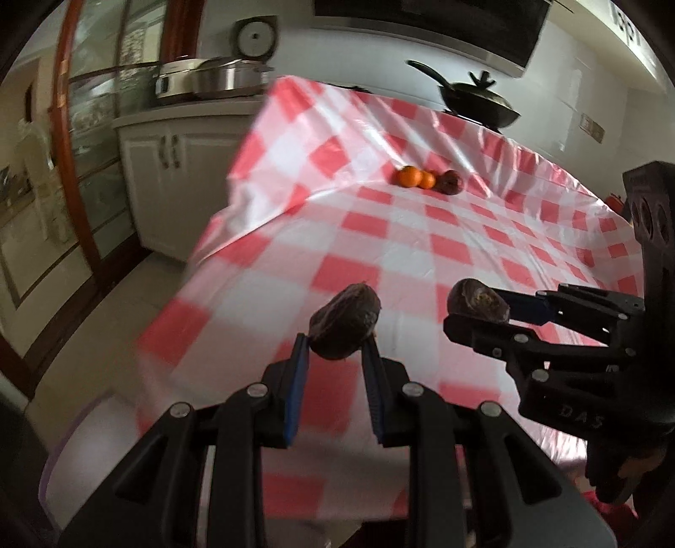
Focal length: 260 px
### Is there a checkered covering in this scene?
Yes, a red and white checkered covering is visible.

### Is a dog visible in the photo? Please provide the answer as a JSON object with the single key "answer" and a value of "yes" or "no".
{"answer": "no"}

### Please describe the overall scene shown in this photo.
The photo shows a kitchen in which black grippers hold dark, roundish items in front of a surface draped with a red and white checkered cloth. Orange fruits and another dark round item rest on the cloth, with a dark lidded pan behind them. Metal pots stand on a counter above white cabinets, and a wood-framed glass door is on the left.

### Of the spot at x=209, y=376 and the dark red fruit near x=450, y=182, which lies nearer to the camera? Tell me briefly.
Should be the spot at x=209, y=376.

